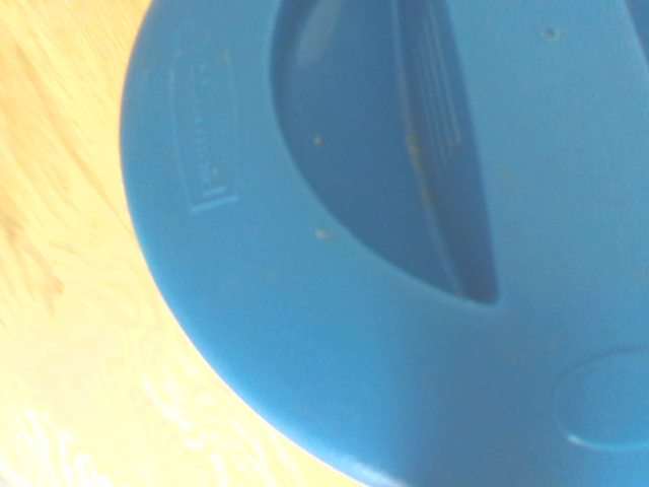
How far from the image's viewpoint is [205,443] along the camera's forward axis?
1.324 feet

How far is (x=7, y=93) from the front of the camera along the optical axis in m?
0.317

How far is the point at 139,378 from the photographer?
0.380 metres

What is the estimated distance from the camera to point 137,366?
0.377 m

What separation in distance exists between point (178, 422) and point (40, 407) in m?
0.084

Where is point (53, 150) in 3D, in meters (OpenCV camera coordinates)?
(-0.144, -0.046, 0.328)

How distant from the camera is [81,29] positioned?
31.0cm

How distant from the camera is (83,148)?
12.99 inches

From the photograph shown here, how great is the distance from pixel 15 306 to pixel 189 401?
11.7cm

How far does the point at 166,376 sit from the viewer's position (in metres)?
0.382

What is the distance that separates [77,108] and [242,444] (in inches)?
9.21

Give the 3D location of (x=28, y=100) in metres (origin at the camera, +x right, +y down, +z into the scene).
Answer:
(-0.153, -0.070, 0.319)

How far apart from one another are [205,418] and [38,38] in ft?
0.794

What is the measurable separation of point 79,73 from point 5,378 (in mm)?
188

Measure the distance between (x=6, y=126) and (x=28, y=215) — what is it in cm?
4.9

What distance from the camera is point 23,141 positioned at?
326 millimetres

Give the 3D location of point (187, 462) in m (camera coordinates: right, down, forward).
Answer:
(-0.091, 0.147, 0.406)

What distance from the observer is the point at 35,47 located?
0.311 meters
